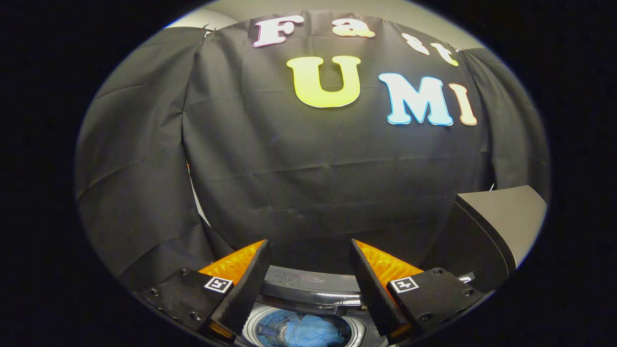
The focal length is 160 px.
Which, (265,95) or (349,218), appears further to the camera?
(349,218)

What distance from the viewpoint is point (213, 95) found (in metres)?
0.54

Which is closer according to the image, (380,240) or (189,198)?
(189,198)

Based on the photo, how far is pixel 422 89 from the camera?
55.3 centimetres

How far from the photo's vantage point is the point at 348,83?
2.022 feet

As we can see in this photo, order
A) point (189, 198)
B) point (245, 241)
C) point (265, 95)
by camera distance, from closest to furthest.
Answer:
point (189, 198) → point (265, 95) → point (245, 241)

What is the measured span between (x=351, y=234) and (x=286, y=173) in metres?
0.46

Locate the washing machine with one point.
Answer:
(309, 290)

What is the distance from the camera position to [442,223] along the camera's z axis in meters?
0.68

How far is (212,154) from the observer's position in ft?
1.91

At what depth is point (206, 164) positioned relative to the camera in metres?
0.57

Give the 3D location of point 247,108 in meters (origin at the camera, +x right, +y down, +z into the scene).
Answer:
(-0.258, -0.314, 0.603)

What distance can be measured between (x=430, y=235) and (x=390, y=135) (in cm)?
71.8

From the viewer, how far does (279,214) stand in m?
0.69

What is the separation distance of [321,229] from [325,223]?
0.143ft

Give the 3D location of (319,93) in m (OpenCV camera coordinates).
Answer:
(0.047, -0.405, 0.636)

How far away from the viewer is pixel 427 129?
0.60m

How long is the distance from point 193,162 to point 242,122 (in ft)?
0.91
